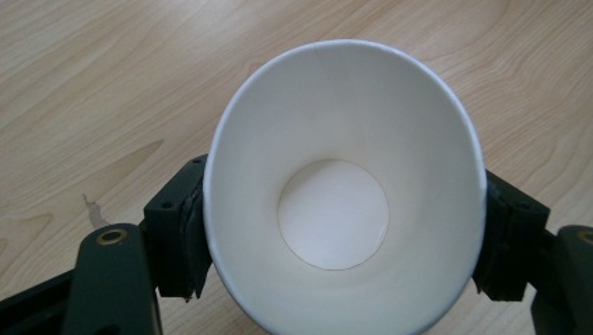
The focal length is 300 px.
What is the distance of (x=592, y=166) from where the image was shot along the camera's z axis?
0.577ft

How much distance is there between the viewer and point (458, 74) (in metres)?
0.194

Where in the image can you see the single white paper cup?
[343,189]

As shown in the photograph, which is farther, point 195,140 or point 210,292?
point 195,140

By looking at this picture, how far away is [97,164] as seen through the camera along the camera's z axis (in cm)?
17.5

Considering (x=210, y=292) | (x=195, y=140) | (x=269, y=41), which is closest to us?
(x=210, y=292)

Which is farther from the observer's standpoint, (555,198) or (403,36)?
(403,36)

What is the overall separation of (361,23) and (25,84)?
0.220 metres

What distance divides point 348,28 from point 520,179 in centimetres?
14.1

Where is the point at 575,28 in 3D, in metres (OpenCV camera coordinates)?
(0.188, -0.094, 0.204)

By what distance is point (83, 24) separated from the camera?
0.669ft

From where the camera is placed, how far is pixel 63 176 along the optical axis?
0.173 metres

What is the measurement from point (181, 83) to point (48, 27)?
0.103m

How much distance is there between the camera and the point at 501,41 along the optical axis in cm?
20.2

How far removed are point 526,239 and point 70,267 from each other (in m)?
0.197

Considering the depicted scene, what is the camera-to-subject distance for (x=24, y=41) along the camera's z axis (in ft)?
0.654

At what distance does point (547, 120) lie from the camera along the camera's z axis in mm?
184

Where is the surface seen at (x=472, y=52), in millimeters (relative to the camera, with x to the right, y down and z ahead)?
(116, -76, 199)
